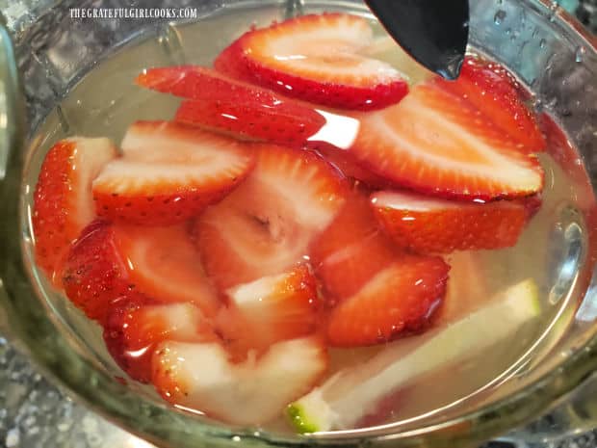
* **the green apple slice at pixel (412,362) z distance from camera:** 19.3 centimetres.
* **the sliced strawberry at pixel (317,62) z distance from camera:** 22.8 centimetres.
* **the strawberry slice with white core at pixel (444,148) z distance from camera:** 21.3 centimetres.
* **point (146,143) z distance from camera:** 21.3 centimetres.
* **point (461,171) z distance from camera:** 20.8 centimetres.
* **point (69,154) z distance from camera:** 20.7 centimetres.
